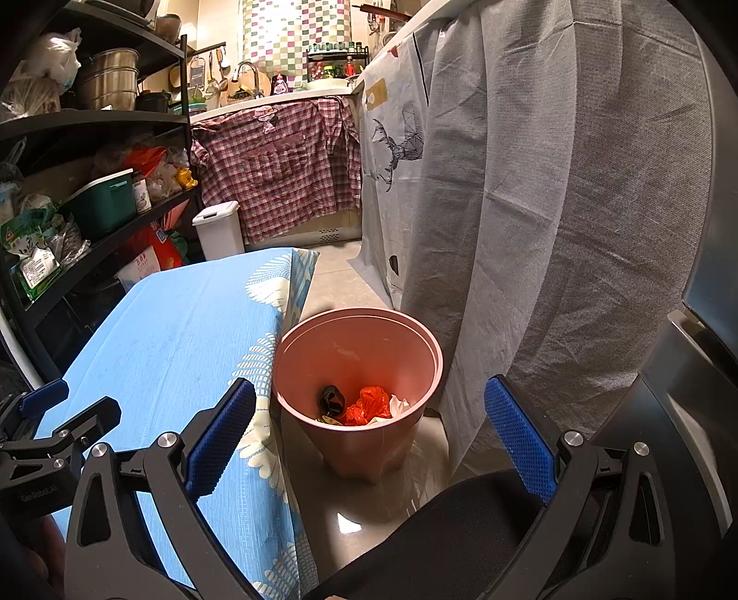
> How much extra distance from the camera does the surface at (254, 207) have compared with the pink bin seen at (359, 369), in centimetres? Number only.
71.1
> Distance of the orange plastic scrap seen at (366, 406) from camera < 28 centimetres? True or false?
false
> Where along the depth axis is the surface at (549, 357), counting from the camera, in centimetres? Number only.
22.5
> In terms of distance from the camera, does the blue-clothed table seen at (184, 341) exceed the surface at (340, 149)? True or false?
false
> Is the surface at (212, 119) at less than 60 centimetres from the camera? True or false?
false
